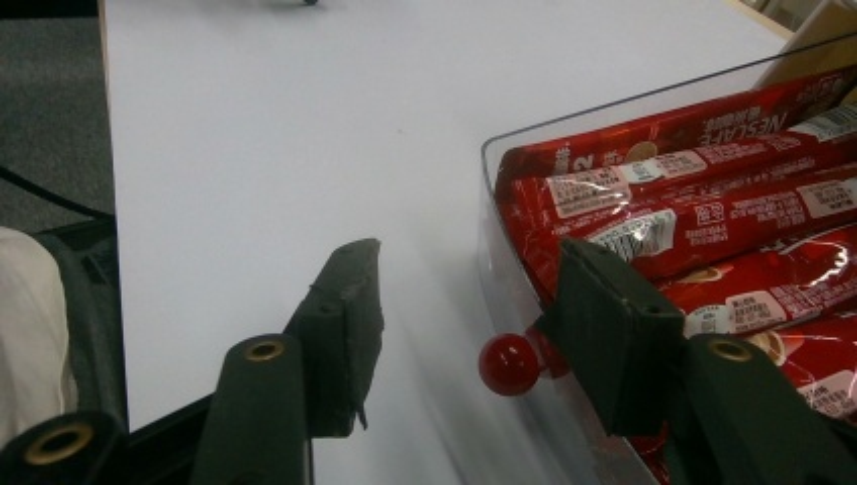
Prompt: the shiny red ball-shaped knob @ (510, 368) broader than 3 centimetres
1. No 2. Yes
Response: 1

Prompt: What's the distance to the shiny red ball-shaped knob @ (510, 368) from the camera position?
1. 24 centimetres 2. 12 centimetres
Response: 2

